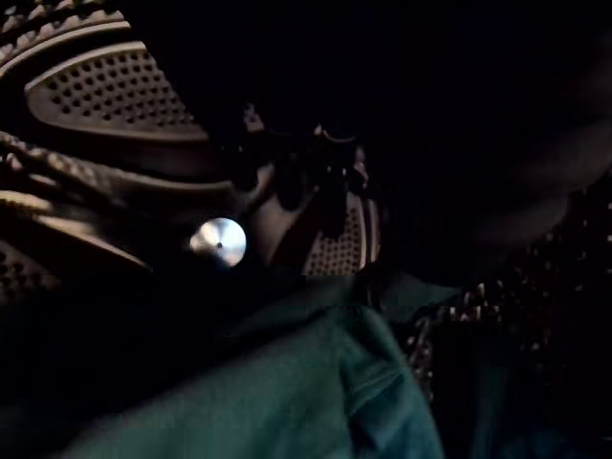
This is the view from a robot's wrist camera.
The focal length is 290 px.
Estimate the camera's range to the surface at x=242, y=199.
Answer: The depth is 9.0 centimeters.
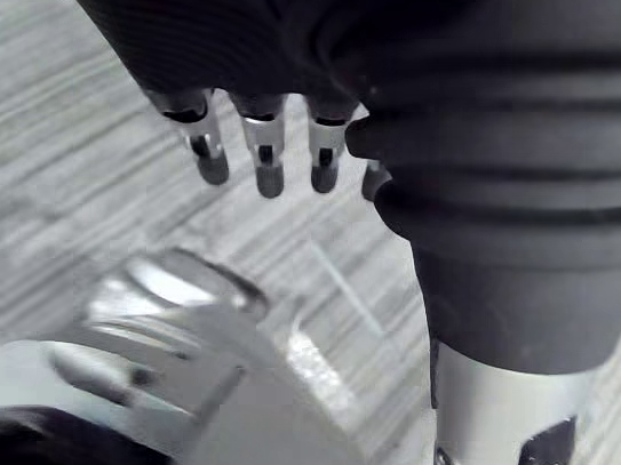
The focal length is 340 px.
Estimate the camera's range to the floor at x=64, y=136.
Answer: The depth is 50.6 centimeters.
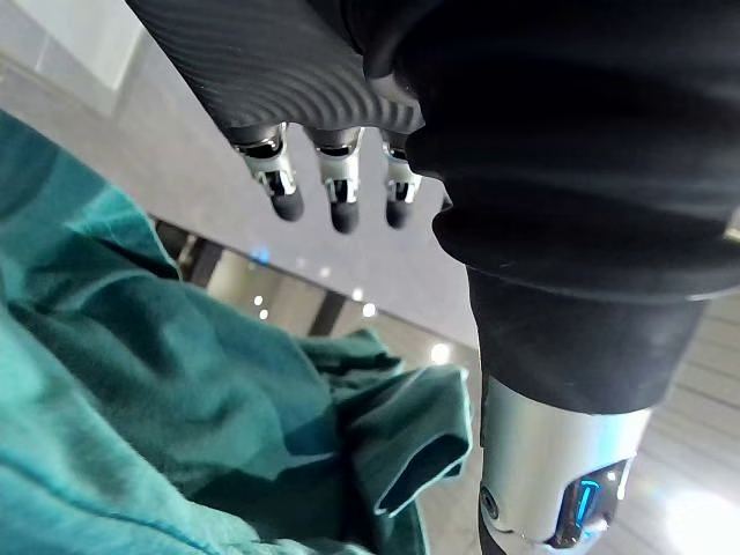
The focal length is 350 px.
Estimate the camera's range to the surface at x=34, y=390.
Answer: The depth is 10.5 centimeters.
